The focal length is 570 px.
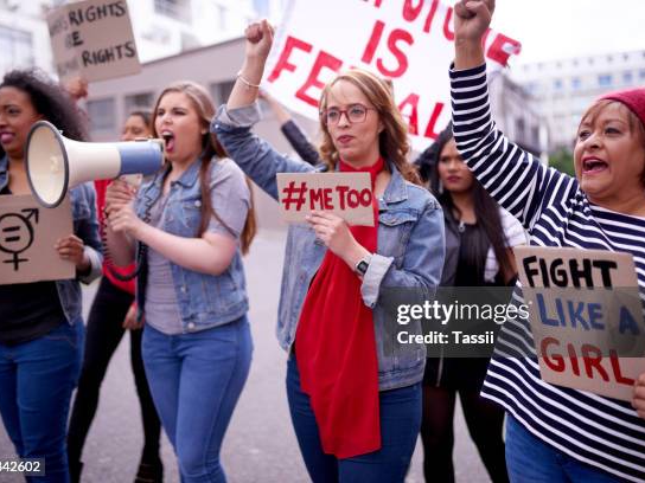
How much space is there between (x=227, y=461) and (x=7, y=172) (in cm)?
201

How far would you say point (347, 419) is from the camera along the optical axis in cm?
175

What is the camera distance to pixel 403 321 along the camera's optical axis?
176 centimetres

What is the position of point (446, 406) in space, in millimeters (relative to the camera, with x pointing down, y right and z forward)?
(755, 566, 2585)

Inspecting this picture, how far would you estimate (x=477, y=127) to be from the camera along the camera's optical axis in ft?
5.50

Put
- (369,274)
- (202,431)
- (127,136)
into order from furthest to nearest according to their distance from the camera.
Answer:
(127,136), (202,431), (369,274)

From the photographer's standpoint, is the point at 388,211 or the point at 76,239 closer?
the point at 388,211

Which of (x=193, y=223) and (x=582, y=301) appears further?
(x=193, y=223)

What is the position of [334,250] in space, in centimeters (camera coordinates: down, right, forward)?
(3, 4, 166)

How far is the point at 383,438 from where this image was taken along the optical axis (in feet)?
5.80

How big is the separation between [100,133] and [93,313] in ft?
76.1

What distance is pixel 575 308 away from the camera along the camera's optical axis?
135cm

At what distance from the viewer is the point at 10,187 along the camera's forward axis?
2.35 meters

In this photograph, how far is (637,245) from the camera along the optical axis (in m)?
1.42

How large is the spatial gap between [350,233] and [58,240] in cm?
125

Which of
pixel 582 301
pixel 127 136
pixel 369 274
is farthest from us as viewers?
pixel 127 136

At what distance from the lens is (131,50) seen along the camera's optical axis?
3.01m

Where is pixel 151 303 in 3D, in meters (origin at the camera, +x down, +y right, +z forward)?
(0.25, -0.70, 2.30)

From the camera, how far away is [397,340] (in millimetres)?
1791

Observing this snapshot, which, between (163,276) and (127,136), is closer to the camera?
(163,276)

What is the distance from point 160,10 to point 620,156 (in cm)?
2833

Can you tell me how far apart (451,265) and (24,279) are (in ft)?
5.98

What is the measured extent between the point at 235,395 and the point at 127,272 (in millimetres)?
1104
